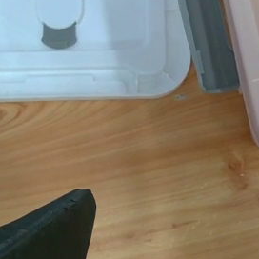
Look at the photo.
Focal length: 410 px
Seen from the camera, the white lid at 50,12 lies at a depth of 373mm.
The straight-line distance between the point at 139,202 and the point at 156,42 is 135mm.
From the look of it, the point at 156,42 is 356mm from the camera.
From where the picture was taken, the point at 176,183 is about 341mm away.
The white lid at 50,12 lies at a distance from the point at 176,183 of about 180mm.
The depth at the point at 57,15 is 372mm.
The camera is separated from the point at 139,202 by 342mm.
The point at 131,122 is at a depth of 353mm.
